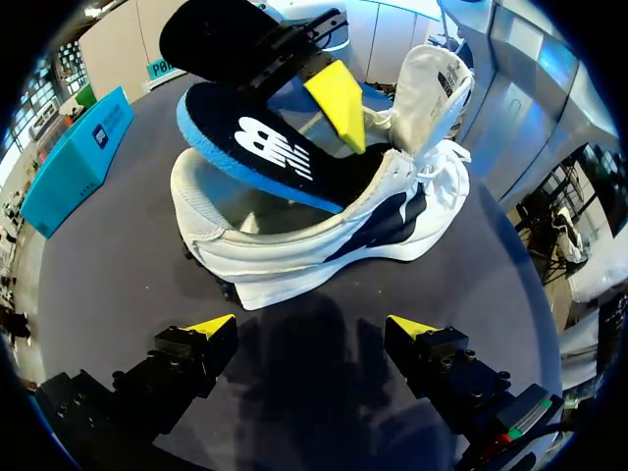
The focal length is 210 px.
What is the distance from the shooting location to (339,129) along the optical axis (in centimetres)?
7.6

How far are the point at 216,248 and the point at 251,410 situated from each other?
13.9 cm

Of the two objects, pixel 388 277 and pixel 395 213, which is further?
pixel 388 277

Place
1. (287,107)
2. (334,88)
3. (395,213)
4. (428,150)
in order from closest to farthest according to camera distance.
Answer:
(334,88) → (428,150) → (395,213) → (287,107)

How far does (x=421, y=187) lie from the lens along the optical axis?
0.463 ft

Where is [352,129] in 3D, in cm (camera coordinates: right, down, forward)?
(1.7, -4.6, 7.6)

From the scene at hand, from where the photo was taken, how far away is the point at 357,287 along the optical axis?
0.18 metres

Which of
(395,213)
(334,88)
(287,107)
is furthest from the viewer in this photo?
(287,107)

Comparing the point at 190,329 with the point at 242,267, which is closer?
the point at 190,329

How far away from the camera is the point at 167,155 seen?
0.26 meters

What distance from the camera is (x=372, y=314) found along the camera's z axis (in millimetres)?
166

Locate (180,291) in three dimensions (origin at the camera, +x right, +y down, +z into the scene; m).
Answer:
(-0.128, 0.050, 0.168)

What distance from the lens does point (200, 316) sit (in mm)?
159

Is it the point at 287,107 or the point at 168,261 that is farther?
the point at 287,107

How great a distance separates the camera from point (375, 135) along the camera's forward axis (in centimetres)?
13.7

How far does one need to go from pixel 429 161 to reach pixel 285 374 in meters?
0.19

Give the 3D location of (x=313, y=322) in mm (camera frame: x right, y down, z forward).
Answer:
(1, 68, 163)

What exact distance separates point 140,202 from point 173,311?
0.579 ft

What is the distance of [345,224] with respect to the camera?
10.2cm

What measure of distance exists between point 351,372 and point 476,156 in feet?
2.19

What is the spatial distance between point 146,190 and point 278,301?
0.846 feet

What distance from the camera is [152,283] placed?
0.556 feet

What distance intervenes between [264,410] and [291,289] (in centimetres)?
10.9
